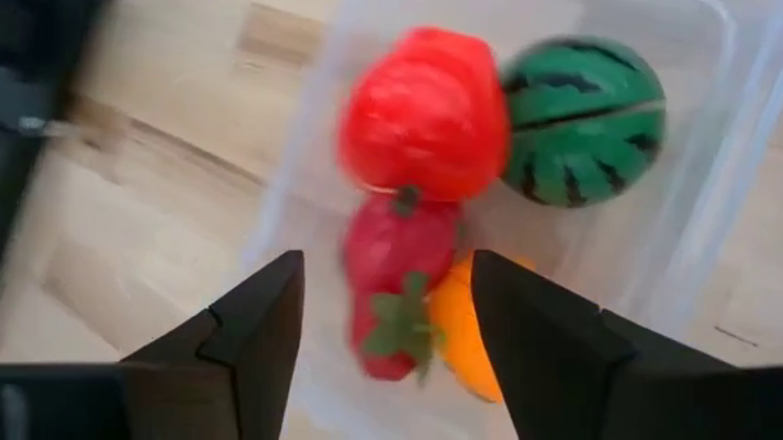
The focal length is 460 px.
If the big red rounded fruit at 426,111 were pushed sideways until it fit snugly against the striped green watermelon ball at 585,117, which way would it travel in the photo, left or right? right
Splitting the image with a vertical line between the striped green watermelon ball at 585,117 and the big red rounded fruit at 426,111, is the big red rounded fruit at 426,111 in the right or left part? left
